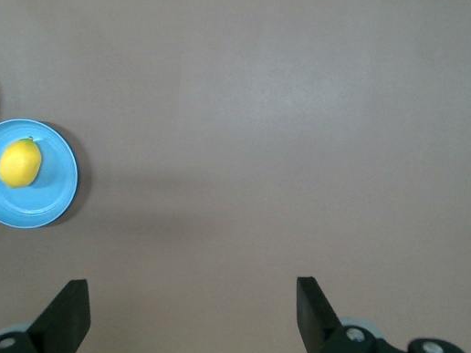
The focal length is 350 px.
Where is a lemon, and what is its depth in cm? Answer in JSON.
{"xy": [19, 163], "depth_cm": 59.6}
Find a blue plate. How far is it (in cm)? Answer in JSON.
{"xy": [34, 206], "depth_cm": 65.1}
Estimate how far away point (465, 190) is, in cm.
63.8
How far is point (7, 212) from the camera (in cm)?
64.8
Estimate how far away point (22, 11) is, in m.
0.627
